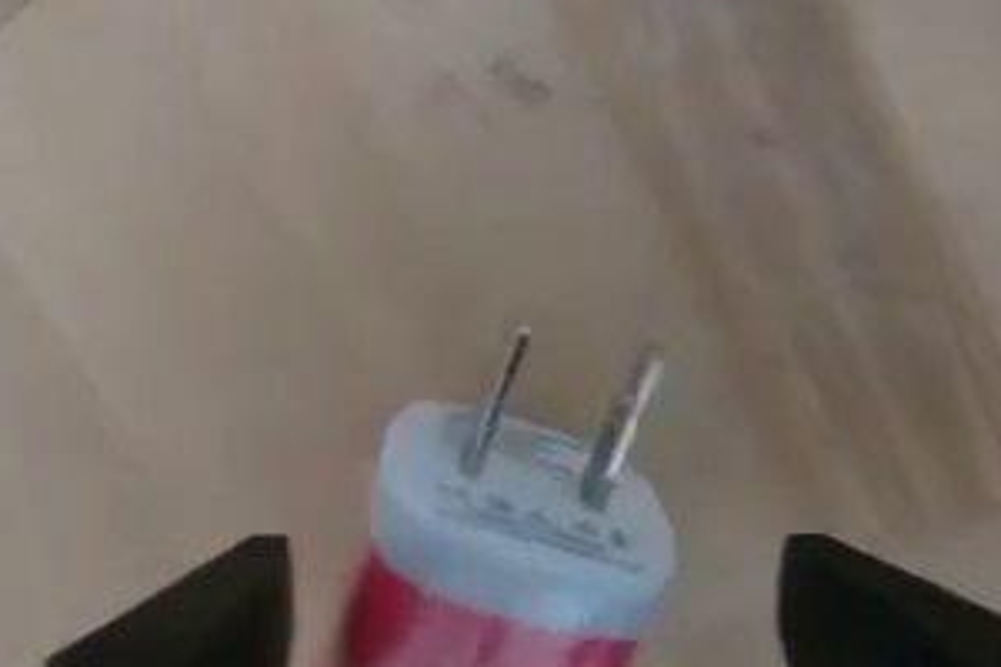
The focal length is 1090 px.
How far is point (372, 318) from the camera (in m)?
0.12
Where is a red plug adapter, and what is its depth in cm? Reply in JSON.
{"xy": [488, 661], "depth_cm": 9.4}
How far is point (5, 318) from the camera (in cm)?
12.8
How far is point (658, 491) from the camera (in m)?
0.12
